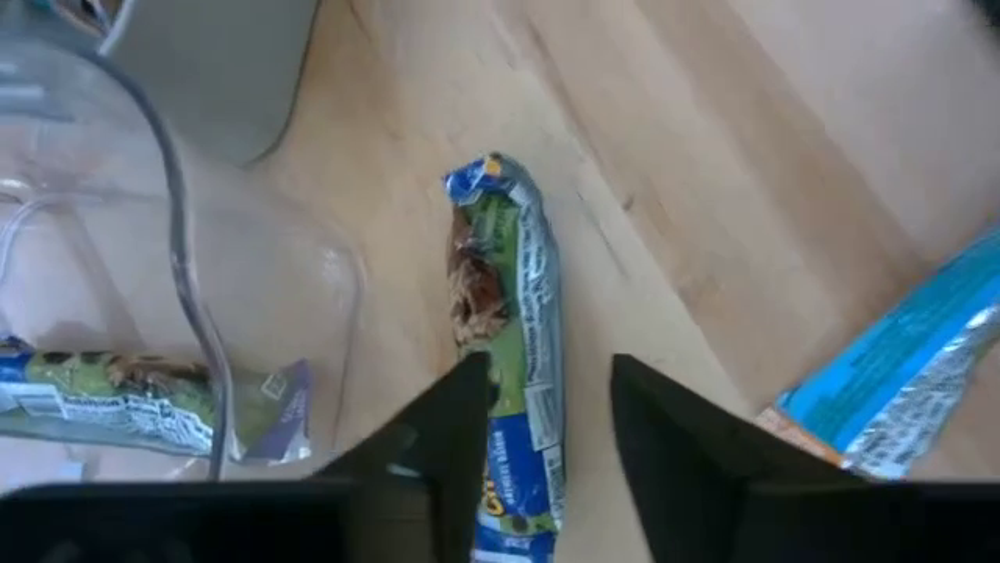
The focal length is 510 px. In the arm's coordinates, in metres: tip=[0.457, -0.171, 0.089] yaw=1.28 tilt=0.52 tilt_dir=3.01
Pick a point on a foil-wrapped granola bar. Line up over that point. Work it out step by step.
Foil-wrapped granola bar: pixel (516, 368)
Spot straight below the gripper: (552, 373)
Error right in the image ≈ -0.011 m
Error up in the image ≈ 0.002 m
Image right, in the arm's axes = (cos(yaw), sin(yaw)) = (cos(1.28), sin(1.28)) = (0.287, 0.958)
Image up, in the arm's axes = (-sin(yaw), cos(yaw)) = (-0.958, 0.287)
Move = error right × image right + error up × image up = -0.011 × (0.287, 0.958) + 0.002 × (-0.958, 0.287) = (-0.005, -0.010) m
Goal = tip + move = (0.457, -0.171) + (-0.005, -0.010) = (0.452, -0.181) m
Length of the move = √((-0.005)² + (-0.010)²) = 0.011 m
Lined up before moving (within 0.02 m)? 0.011 < 0.02, so yes
